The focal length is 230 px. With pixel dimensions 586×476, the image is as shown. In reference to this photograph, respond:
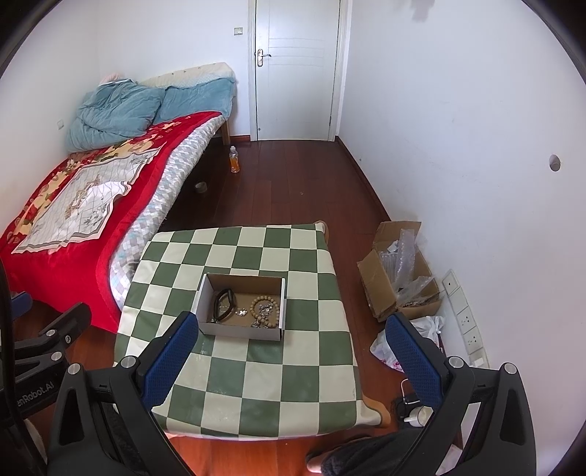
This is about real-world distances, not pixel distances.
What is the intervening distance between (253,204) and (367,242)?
78.6cm

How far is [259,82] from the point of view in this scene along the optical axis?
1.81 meters

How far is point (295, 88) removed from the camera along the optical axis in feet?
6.19

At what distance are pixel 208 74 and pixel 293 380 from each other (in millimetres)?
2414

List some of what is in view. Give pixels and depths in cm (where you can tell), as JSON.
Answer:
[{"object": "wooden bead bracelet", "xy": [264, 307]}, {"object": "small open cardboard box", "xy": [240, 330], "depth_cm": 42.3}, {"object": "black band", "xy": [224, 304]}]

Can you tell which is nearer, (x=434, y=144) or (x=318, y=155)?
(x=434, y=144)

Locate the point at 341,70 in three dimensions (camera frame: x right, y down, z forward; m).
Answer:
(0.513, -1.808, 1.727)

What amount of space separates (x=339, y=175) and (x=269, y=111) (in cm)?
107.9

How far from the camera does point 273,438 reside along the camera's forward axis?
1.067 ft

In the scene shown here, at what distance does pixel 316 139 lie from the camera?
2367 millimetres

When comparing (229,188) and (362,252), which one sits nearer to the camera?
(362,252)

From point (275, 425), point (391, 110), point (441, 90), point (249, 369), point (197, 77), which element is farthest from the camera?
point (197, 77)

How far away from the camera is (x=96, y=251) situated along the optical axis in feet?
1.73

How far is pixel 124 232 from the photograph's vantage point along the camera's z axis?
61.8cm

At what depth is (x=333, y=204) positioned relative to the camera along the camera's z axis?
1544 millimetres

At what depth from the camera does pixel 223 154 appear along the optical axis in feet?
6.81

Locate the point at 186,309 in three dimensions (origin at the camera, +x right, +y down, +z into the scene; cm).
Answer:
(-25.5, 14.8, 49.9)

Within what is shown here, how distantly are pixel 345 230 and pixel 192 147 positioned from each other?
1066mm
